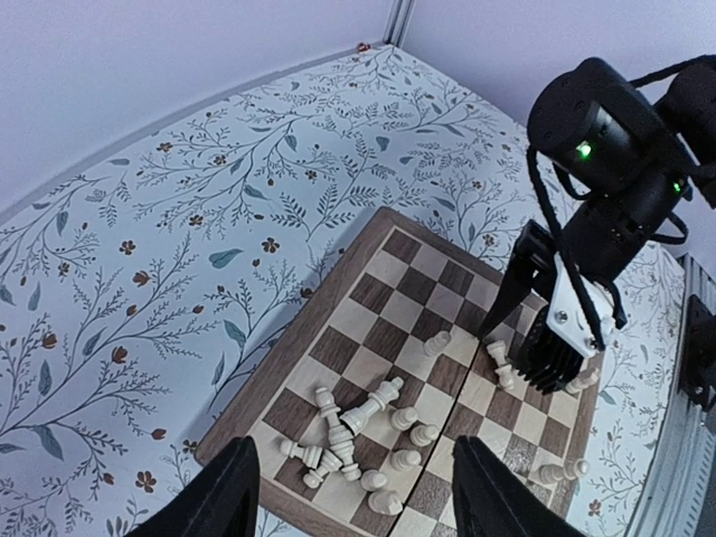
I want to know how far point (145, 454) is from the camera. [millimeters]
About 233 mm.
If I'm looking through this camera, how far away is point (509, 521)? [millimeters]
About 58 mm.
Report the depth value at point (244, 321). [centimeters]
About 31.0 cm.
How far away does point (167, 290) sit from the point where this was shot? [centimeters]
About 30.9 cm.
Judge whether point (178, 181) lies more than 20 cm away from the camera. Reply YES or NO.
YES.
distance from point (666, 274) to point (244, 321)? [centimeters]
About 62.3 cm.
